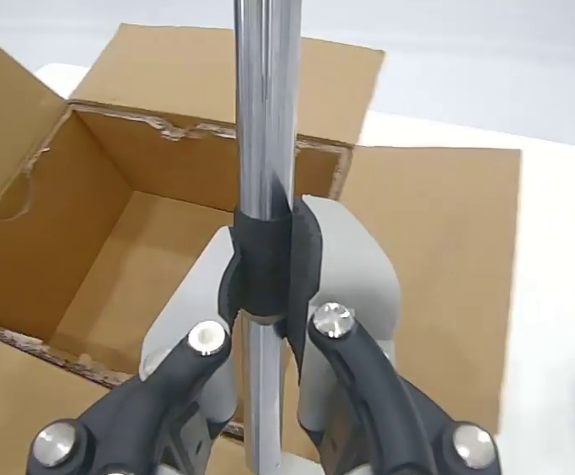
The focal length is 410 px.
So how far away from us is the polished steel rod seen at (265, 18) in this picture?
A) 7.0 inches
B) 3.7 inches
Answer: B)
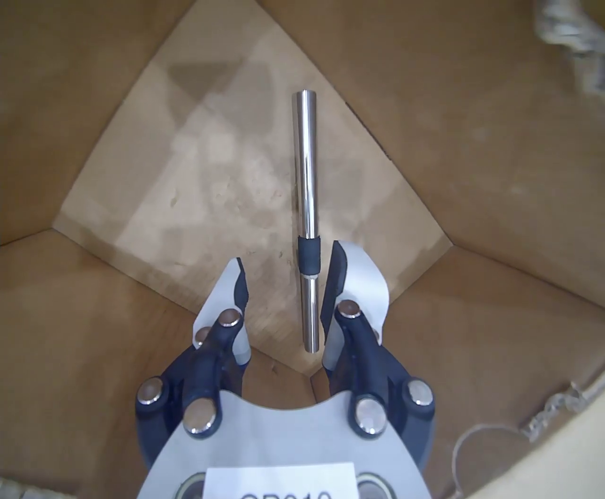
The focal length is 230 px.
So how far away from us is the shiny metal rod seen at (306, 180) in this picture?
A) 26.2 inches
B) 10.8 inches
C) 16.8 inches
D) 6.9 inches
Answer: D)
